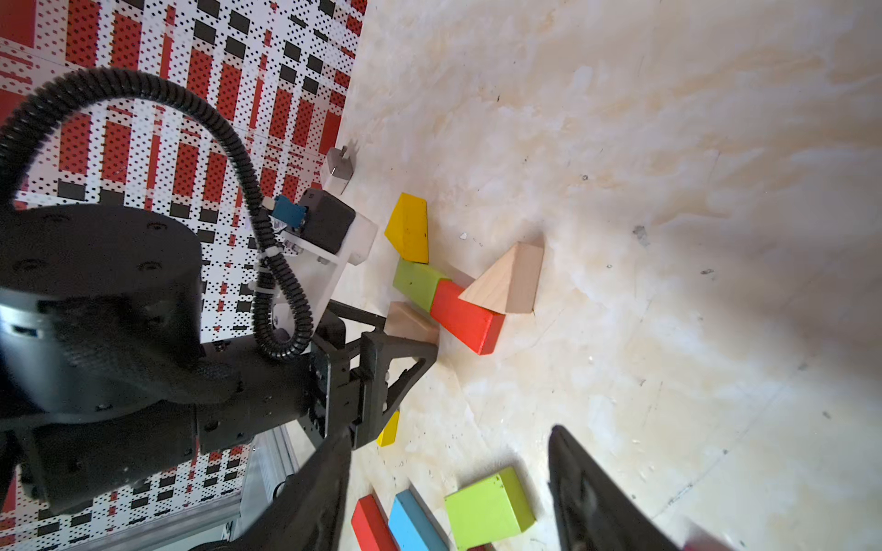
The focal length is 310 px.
(1) What side-to-side motion aligns the claw with the wood wedge at (506, 282)?
A. 0.04 meters left
B. 0.04 meters right
Solution: B.
(2) How distant is the small beige plug at (337, 166) from the gripper fingertips?
A. 0.38 meters
B. 0.12 meters
C. 0.21 meters
D. 0.07 meters
Solution: A.
(3) How far must you still advance to be level with the wood wedge at (506, 282)?
A. 0.03 meters
B. 0.04 meters
C. 0.06 meters
D. 0.10 meters
Solution: D.
